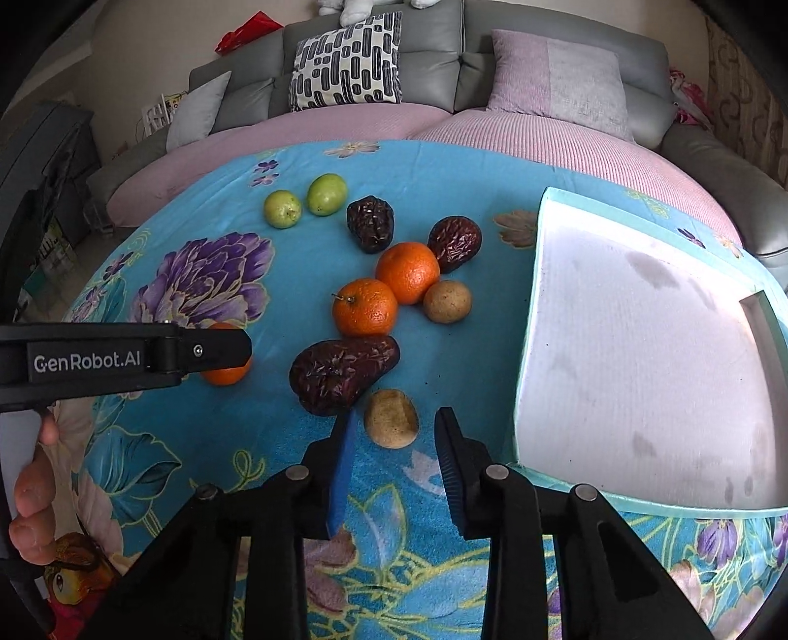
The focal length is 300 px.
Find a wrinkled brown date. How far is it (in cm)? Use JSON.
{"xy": [332, 372], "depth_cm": 13.0}
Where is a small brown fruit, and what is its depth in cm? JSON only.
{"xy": [389, 416], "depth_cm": 12.0}
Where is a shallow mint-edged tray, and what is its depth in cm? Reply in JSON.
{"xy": [616, 340], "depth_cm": 14.7}
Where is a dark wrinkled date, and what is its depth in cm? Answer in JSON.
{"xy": [370, 216], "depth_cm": 21.0}
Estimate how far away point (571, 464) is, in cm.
11.2
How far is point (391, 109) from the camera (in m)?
0.63
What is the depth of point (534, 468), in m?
0.11
